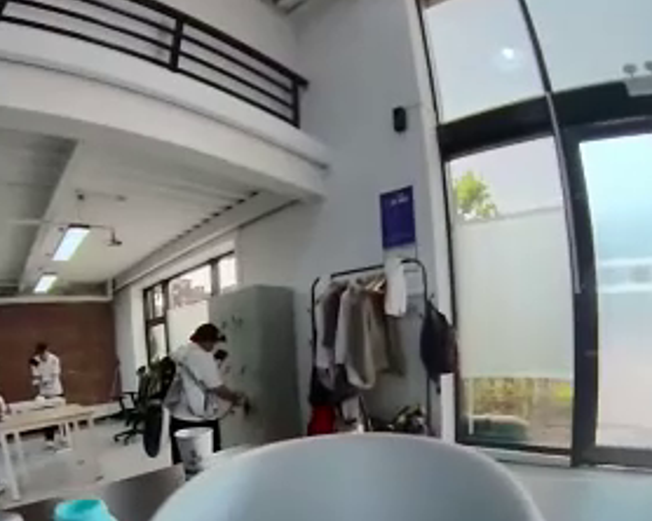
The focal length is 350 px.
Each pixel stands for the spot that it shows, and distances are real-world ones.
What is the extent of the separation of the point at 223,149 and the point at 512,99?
2.182 metres

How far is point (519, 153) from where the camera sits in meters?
2.528

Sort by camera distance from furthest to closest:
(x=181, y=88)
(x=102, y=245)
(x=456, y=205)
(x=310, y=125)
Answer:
(x=102, y=245), (x=310, y=125), (x=456, y=205), (x=181, y=88)

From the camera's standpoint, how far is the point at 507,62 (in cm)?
265.4

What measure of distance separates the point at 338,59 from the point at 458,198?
1842mm

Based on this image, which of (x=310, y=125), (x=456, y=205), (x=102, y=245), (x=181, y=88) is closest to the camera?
(x=181, y=88)

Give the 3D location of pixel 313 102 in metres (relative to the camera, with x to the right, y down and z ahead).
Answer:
(-0.136, -1.587, 3.611)

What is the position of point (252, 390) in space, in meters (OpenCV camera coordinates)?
(-0.704, 1.172, 3.086)

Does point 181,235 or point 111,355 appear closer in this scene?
point 181,235

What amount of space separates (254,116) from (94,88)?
115.4 cm

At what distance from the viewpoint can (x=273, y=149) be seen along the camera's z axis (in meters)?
2.980

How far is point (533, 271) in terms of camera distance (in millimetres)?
2330

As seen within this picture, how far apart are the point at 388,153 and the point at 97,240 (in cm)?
394.5

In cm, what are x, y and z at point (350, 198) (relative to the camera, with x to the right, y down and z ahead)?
(20.8, -53.9, 314.6)

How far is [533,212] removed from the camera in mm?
2399

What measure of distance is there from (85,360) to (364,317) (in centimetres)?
608.5

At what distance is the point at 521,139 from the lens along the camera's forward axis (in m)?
2.509

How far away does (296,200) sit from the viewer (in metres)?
3.586

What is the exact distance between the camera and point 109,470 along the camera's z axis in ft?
9.604

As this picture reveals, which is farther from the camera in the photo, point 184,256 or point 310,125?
point 184,256

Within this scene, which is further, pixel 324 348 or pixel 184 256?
pixel 184 256

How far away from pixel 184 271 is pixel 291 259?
8.742ft

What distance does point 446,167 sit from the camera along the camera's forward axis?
289.9 cm
